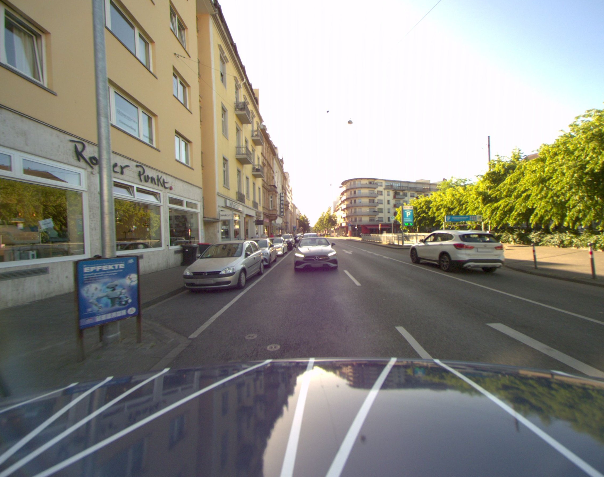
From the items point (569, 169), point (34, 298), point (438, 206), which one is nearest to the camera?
point (34, 298)

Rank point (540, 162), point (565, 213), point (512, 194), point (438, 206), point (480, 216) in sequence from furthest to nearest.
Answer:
point (438, 206)
point (480, 216)
point (512, 194)
point (540, 162)
point (565, 213)

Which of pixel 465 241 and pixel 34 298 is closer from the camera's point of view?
pixel 34 298

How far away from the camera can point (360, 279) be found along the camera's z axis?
904 cm

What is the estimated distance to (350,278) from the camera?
30.1 feet

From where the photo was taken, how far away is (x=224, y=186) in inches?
729

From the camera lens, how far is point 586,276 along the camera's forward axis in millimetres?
8502

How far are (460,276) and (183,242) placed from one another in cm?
1408

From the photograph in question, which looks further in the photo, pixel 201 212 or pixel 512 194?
pixel 512 194

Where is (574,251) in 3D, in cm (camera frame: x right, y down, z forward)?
(1683, 82, 1422)

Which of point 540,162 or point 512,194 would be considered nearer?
point 540,162

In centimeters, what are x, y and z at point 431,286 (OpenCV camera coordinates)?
(426, 158, 779)

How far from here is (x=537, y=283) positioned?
8021mm

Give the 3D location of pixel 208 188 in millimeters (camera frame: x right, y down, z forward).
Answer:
(-6436, -3451, 16981)

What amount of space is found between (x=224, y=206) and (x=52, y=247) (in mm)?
12499

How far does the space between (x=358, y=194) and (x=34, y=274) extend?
73733 mm

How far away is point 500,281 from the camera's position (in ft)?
26.1

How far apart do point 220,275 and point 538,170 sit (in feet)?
65.2

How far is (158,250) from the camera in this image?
10.8m

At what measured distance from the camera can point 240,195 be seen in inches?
874

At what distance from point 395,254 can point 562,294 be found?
13.1 meters

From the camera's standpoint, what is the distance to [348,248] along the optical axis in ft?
88.2

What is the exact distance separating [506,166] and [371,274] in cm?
2085
